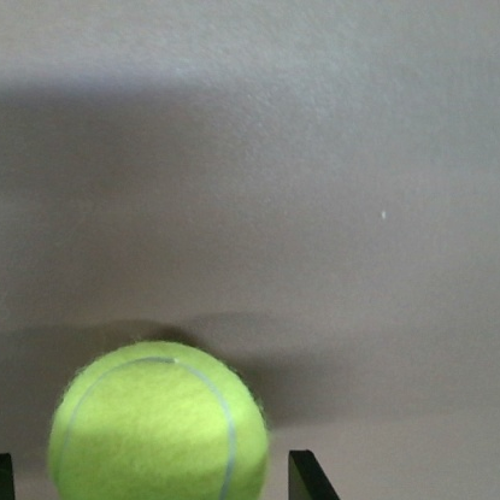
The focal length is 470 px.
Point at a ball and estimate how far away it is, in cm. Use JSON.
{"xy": [159, 440], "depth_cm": 12.3}
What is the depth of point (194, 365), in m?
0.14
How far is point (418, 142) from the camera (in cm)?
15.0
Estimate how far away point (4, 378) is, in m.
0.17
